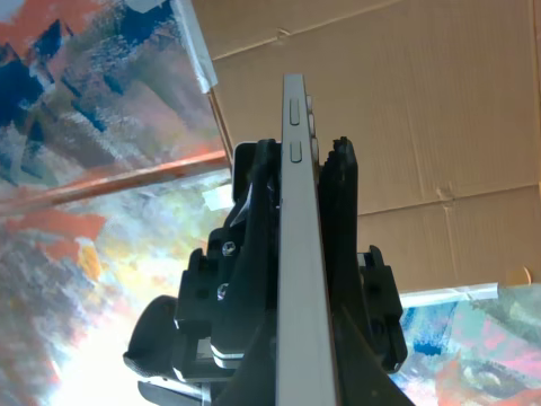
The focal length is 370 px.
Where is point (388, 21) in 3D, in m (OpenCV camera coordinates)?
(0.209, -0.321, 0.631)

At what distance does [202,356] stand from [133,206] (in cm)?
83.8

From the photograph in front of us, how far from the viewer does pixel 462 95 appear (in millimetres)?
636

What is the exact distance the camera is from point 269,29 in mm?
693

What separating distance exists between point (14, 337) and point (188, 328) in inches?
55.03

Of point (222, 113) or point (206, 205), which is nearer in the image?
point (222, 113)

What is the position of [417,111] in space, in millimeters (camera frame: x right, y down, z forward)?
(278, -173, 669)

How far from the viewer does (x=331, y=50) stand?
675 millimetres

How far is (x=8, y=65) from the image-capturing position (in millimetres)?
881

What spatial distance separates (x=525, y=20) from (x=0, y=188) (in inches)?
49.59

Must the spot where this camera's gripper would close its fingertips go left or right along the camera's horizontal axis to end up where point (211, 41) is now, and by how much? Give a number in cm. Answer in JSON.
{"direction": "left", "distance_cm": 12.3}

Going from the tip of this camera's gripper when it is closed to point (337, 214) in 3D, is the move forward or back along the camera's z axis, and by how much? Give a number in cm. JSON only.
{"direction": "forward", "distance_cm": 1.9}

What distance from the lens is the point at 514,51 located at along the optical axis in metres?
0.588

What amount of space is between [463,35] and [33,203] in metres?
1.089

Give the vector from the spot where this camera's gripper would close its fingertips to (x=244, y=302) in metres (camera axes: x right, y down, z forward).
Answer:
(-0.015, -0.001, 0.029)

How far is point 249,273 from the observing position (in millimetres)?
124

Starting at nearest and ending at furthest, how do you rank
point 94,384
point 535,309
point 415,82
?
point 415,82 → point 535,309 → point 94,384

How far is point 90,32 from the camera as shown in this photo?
31.38 inches

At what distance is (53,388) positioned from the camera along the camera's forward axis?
50.64 inches

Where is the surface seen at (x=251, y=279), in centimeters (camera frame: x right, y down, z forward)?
(-0.6, 2.5, 12.3)

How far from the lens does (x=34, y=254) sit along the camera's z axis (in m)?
1.085

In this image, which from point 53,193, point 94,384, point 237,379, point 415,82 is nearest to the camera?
point 237,379

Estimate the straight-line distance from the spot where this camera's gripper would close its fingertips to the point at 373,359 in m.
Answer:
0.031

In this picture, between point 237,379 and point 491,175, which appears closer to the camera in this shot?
point 237,379

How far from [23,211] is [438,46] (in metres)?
1.095

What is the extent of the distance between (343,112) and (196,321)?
2.036 feet

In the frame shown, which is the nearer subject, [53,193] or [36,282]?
[53,193]
